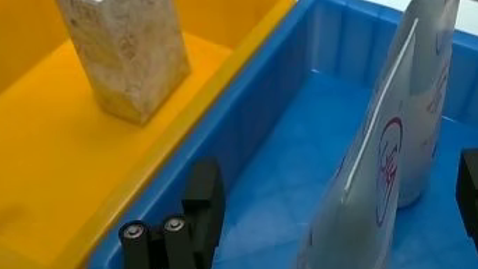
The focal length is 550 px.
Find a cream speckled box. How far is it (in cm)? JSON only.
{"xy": [116, 3], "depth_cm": 29.8}
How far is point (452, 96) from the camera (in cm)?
38.1
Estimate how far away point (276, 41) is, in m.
0.340
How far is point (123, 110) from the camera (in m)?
0.360
